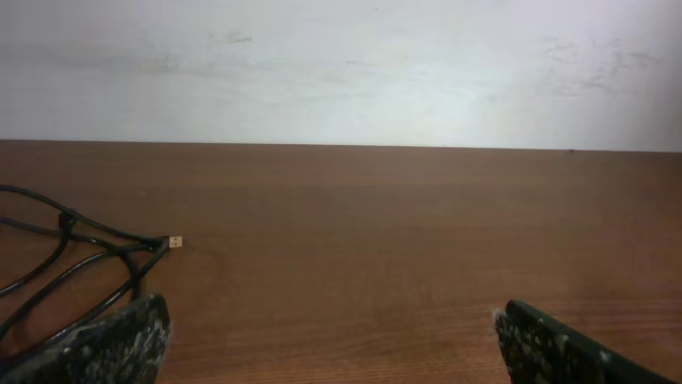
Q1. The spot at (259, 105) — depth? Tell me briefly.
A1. The spot at (259, 105) sits about 23 in away.

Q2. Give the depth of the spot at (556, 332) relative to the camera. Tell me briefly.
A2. That's 3 in.

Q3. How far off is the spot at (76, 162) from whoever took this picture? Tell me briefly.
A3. Its depth is about 19 in.

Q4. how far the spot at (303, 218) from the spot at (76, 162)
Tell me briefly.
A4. It's about 14 in.

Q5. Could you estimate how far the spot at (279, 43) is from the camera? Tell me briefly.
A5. Maybe 21 in.

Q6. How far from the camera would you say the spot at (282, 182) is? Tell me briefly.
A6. Roughly 20 in from the viewpoint.

